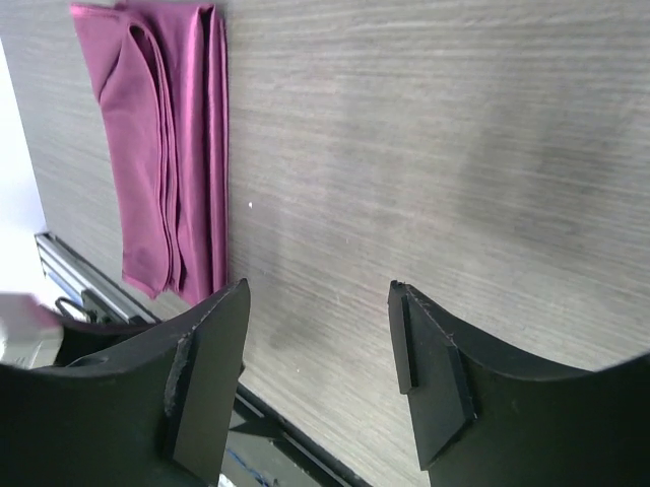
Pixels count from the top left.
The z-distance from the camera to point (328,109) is 8.2 inches.
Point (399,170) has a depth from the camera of 7.5 inches.
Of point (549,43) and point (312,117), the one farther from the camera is point (312,117).
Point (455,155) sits 6.8 inches from the camera.
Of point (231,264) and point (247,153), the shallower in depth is point (247,153).
